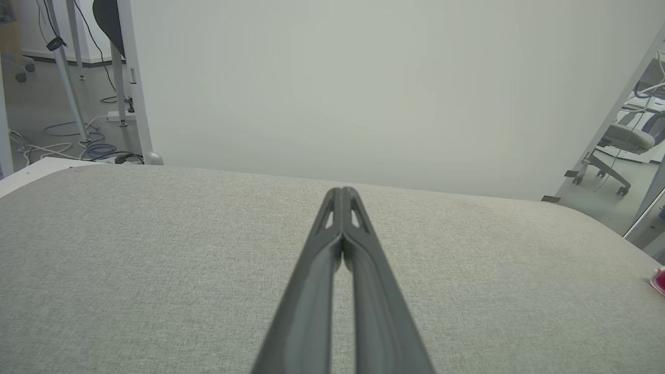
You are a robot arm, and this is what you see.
The point at (225,136) lies at roughly 26 inches from the camera.
The point at (394,249) lies at roughly 13 inches from the camera.
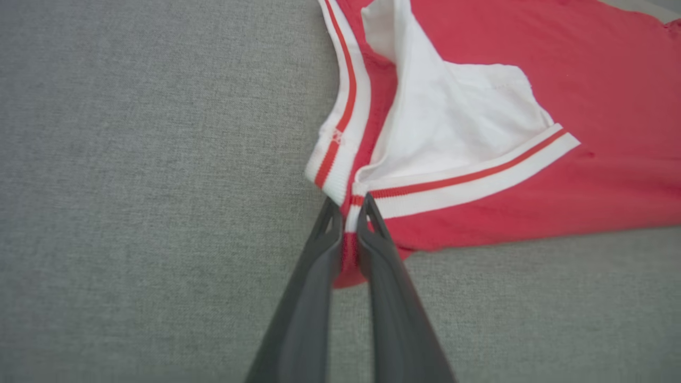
The point at (429,174) lies at roughly 5 inches from the camera.
The point at (109,277) lies at roughly 5 inches from the camera.
